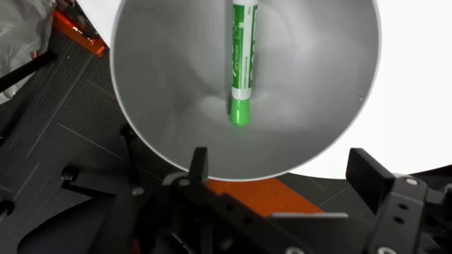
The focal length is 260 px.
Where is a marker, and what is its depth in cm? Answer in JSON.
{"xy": [244, 59], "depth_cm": 20.4}
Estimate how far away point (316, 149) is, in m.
0.20
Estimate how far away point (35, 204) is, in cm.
135.2
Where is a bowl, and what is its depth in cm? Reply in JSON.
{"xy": [159, 88], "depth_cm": 20.5}
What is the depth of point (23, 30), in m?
0.78
